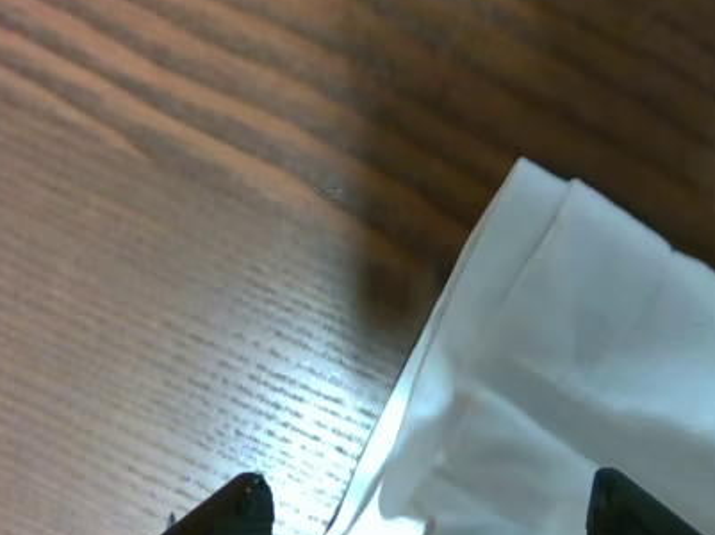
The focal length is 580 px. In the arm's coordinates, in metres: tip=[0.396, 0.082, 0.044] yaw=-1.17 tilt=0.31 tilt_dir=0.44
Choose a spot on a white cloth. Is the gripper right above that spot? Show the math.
White cloth: pixel (601, 359)
Where the gripper would land: (418, 401)
Gap right in the image: about 0.044 m
Gap up in the image: about 0.012 m
Image right, in the arm's axes = (cos(yaw), sin(yaw)) = (cos(-1.17), sin(-1.17)) = (0.390, -0.921)
Image up, in the arm's axes = (-sin(yaw), cos(yaw)) = (0.921, 0.390)
Move = gap right * image right + gap up * image up = 0.044 * (0.390, -0.921) + 0.012 * (0.921, 0.390) = (0.028, -0.036) m
New position = tip + move = (0.396, 0.082) + (0.028, -0.036) = (0.424, 0.046) m
Length of the move = sqrt(0.028^2 + (-0.036)^2) = 0.046 m
Lined up (within 0.02 m)? 0.046 >= 0.02, so no
